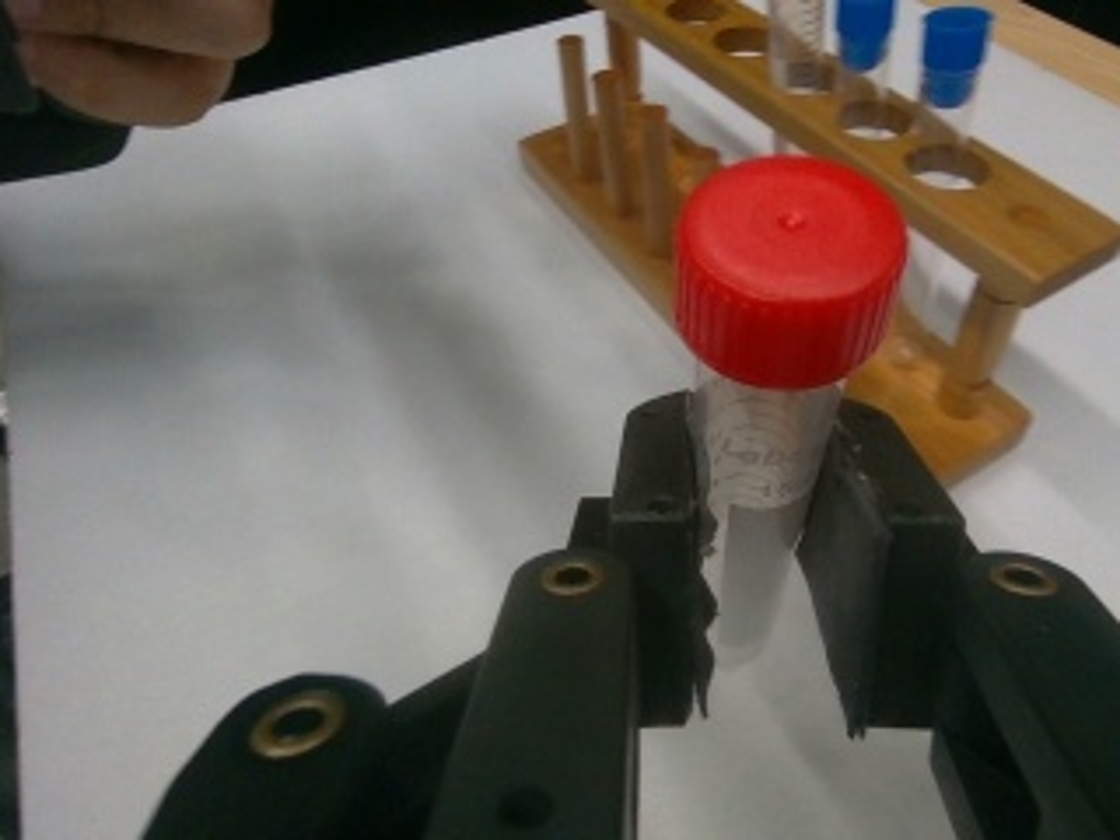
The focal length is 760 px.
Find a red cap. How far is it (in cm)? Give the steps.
Location: (789, 250)
Edges: (791, 159), (791, 386)
Size in the image = 386 - 159 = 227 px
Actual size ≈ 1.9 cm
Depth = focal length * actual size / size in the image = 760 * 1.9 / 227 = 6.4 cm
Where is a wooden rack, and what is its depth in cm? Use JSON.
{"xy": [614, 162], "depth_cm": 28.9}
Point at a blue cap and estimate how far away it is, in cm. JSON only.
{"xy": [862, 43], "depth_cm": 20.0}
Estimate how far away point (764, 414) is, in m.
0.072
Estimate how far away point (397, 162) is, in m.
0.367
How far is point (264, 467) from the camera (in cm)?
25.1
